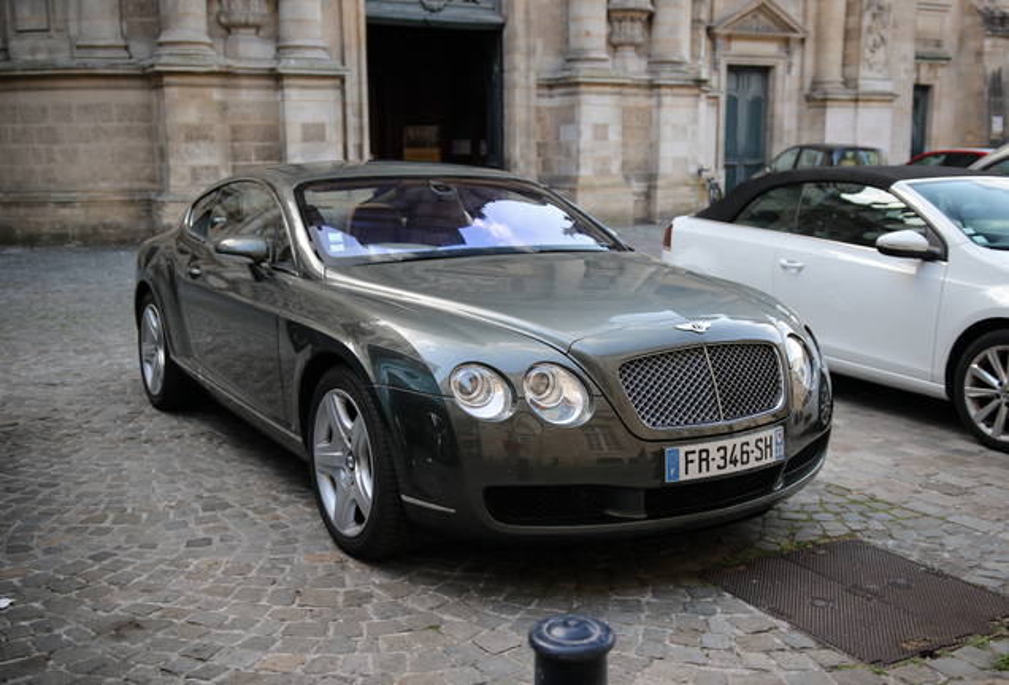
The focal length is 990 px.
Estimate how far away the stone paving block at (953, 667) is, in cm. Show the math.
Endpoints: (926, 662), (980, 672)
Real size ~ 16.9 cm
Size in pixels = sqrt((980 - 926)**2 + (672 - 662)**2) = 55 px
Depth = focal length * real size / size in pixels = 990 * 16.9 / 55 = 304.2 cm
